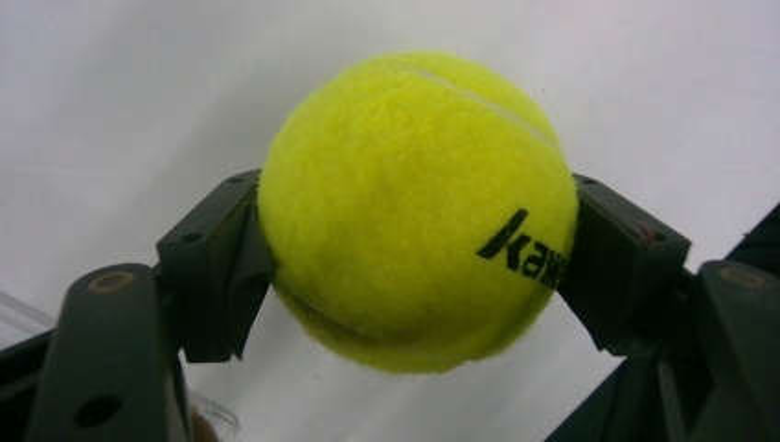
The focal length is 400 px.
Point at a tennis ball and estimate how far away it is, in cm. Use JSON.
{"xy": [418, 194], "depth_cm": 5.4}
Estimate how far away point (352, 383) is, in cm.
16.6
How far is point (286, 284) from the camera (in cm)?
6.7
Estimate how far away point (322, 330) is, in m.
0.069
